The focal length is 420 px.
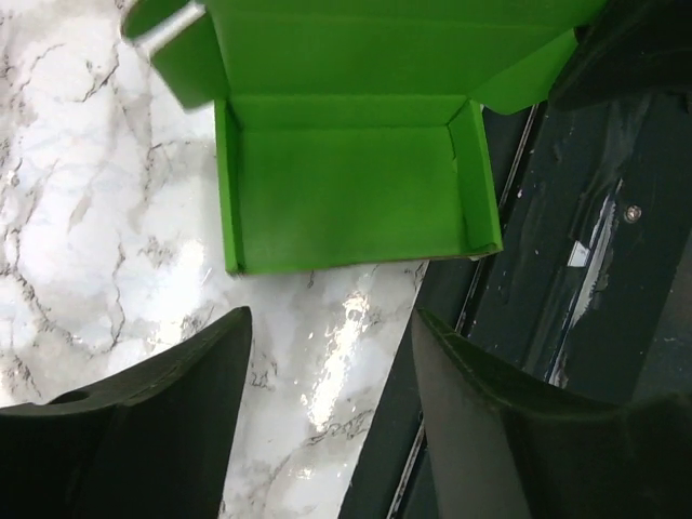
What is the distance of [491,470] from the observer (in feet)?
0.210

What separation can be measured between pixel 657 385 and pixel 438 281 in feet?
0.556

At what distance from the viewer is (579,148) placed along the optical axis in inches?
10.04

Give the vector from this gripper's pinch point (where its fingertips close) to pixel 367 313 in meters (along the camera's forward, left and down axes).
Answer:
(0.091, -0.017, 0.009)

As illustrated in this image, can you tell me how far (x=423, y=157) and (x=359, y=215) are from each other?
0.045 meters

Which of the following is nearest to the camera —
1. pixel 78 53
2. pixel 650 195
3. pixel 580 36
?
pixel 580 36

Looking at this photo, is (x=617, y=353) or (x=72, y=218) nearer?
(x=72, y=218)

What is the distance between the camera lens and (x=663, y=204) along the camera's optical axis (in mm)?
265

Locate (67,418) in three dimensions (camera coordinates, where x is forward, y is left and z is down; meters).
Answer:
(0.051, 0.034, 0.019)

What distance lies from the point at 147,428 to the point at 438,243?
0.175 meters

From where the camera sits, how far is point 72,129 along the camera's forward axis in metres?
0.206

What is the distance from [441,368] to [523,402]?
0.101 feet

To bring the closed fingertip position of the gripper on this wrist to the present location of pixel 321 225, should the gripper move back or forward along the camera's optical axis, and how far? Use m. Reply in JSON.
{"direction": "forward", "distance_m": 0.060}

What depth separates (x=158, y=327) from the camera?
22.1 cm

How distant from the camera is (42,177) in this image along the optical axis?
0.205 metres

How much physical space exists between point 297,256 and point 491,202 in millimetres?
97

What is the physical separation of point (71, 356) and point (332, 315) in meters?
0.136

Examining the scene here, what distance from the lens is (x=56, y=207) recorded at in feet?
0.681

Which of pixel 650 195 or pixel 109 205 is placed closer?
pixel 109 205

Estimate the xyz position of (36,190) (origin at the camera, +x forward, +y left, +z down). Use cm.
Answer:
(20.5, 15.3, -3.6)

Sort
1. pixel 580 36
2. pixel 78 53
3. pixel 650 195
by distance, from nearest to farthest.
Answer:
pixel 580 36 → pixel 78 53 → pixel 650 195

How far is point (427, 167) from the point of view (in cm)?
21.8

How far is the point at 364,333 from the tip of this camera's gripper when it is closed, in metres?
0.095

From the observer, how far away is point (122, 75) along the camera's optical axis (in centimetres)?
20.8

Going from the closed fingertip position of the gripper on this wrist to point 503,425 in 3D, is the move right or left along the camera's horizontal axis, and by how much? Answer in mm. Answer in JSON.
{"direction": "right", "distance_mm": 28}

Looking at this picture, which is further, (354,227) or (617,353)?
(617,353)

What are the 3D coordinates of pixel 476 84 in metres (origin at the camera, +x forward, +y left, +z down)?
(0.180, -0.055, -0.077)
